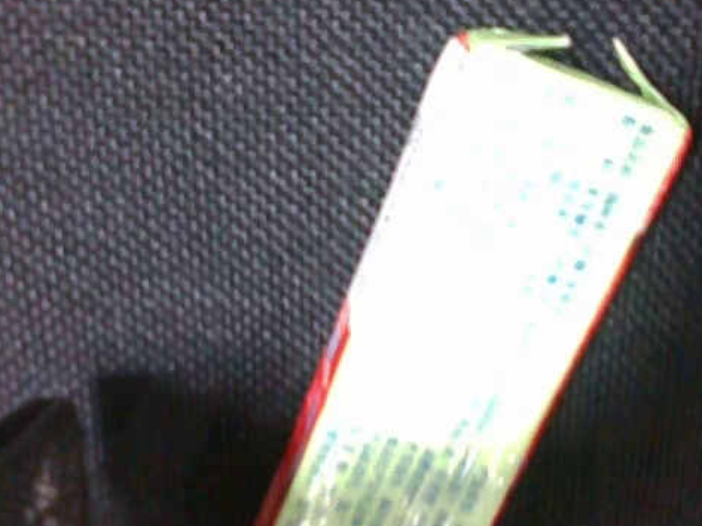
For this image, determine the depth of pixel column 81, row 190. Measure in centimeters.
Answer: I'd estimate 12.2 cm.
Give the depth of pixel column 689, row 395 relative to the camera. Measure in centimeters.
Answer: Looks like 13.6 cm.
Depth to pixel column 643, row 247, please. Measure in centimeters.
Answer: About 12.6 cm.
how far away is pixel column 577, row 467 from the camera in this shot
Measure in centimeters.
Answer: The camera is 14.0 cm from pixel column 577, row 467.
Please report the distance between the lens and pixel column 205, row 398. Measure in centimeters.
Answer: Estimated at 13.4 cm.
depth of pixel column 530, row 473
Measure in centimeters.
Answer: 14.0 cm.
